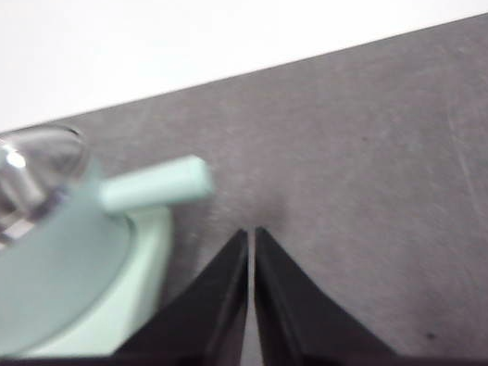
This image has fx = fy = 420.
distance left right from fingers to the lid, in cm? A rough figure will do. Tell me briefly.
18 cm left, roughly.
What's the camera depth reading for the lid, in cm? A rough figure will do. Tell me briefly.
Somewhere near 31 cm.
